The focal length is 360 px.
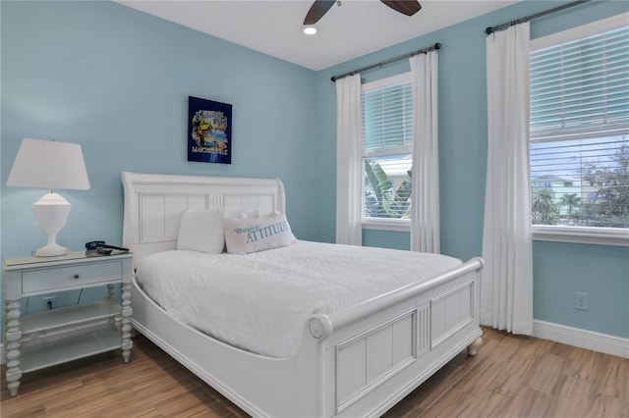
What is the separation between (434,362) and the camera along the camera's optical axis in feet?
6.68

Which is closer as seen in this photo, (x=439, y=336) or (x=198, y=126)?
(x=439, y=336)

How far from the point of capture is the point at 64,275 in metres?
2.15

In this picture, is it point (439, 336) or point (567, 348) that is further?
point (567, 348)

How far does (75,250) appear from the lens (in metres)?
2.62

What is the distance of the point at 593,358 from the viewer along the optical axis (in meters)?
2.45

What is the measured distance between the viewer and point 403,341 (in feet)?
5.97

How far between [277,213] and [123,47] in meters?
1.81

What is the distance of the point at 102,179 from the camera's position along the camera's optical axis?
273cm

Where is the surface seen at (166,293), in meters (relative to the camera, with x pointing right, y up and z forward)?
(-0.94, -0.54, 2.28)

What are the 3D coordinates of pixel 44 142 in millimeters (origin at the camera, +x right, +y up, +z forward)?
(-1630, 401, 2160)

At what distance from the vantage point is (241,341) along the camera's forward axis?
1686mm

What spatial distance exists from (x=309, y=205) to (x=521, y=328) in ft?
8.25

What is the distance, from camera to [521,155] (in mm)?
2777

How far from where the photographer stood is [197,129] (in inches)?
129

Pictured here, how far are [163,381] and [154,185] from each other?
150 centimetres

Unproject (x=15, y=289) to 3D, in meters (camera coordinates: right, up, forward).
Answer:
(-1.67, -0.45, 2.00)

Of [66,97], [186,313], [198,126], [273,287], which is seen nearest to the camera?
[273,287]

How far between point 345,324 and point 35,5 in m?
2.92

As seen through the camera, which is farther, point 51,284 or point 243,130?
point 243,130

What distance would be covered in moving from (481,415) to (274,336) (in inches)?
45.5

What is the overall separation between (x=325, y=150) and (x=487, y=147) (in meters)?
1.90

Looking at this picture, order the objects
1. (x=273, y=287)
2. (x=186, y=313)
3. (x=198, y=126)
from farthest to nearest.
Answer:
(x=198, y=126), (x=186, y=313), (x=273, y=287)
